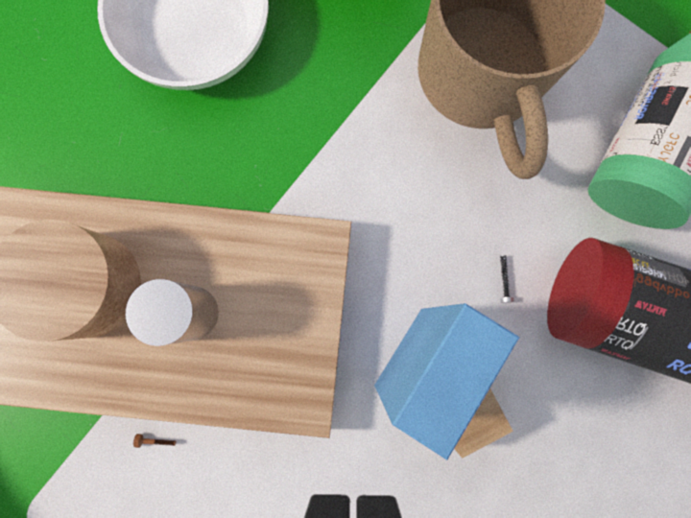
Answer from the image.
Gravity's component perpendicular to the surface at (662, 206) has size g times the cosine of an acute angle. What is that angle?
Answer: 90 deg
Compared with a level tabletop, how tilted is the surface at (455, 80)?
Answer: 89 deg
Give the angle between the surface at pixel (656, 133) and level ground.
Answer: 35 deg
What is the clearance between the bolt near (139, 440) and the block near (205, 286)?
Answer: 1.2 cm
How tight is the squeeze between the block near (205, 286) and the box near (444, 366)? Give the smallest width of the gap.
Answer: 2.1 cm
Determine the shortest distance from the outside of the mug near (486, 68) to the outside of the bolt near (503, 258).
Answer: 4.3 cm
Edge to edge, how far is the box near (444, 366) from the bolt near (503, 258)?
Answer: 2.9 cm
